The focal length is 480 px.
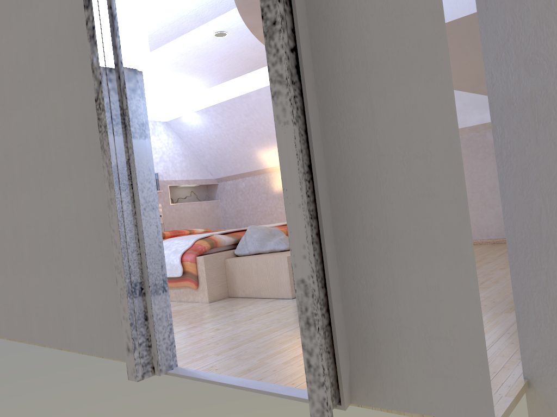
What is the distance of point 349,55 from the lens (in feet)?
4.73

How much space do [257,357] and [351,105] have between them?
3.95 ft

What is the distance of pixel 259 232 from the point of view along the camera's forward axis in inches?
160

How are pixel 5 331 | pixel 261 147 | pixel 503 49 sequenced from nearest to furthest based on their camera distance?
pixel 503 49, pixel 5 331, pixel 261 147

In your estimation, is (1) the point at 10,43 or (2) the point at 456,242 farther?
(1) the point at 10,43

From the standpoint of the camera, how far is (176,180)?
7.35 m

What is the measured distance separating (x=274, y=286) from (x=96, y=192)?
1.55 meters

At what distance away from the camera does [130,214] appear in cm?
203

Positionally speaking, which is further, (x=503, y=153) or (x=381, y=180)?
(x=503, y=153)

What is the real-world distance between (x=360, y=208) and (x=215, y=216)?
21.5ft

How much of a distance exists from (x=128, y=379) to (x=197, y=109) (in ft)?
17.3

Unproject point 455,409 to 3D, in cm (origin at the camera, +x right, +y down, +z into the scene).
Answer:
(48, 55, 131)

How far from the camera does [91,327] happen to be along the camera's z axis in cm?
254

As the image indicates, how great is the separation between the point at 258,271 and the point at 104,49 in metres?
2.04

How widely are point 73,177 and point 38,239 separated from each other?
577mm

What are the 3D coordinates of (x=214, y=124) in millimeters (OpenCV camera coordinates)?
(-926, -1208, 6933)

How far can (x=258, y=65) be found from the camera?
5.72 metres

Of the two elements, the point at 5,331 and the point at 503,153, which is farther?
the point at 5,331

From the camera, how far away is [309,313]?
1.39 meters

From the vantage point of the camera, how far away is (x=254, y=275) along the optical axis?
3.63 meters

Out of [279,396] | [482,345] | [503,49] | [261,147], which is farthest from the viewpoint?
[261,147]

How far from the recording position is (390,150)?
1.38 meters

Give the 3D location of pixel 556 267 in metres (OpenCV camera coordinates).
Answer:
(0.83, 0.18, 1.44)
